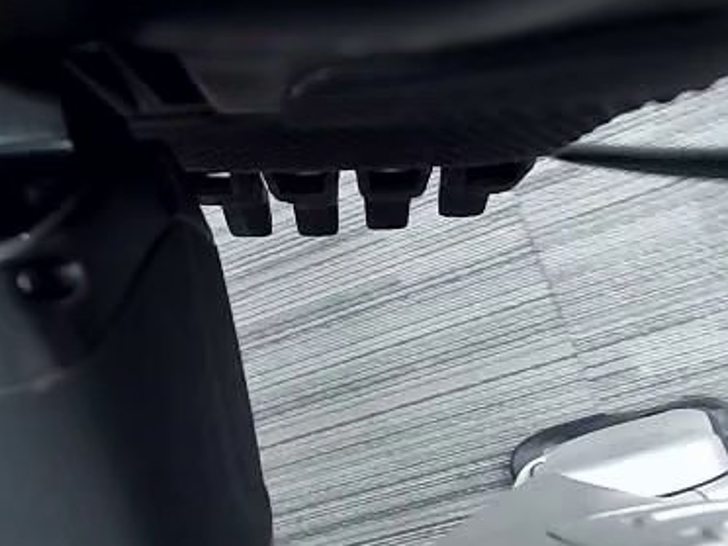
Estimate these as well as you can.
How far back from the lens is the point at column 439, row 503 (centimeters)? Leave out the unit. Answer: 56.6
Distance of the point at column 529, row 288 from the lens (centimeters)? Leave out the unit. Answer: 60.2
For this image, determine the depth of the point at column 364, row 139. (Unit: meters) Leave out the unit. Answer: 0.074
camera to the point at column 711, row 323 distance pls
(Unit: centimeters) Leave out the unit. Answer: 56.4
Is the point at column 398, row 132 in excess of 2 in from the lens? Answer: Yes.
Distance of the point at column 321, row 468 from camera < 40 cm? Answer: No.
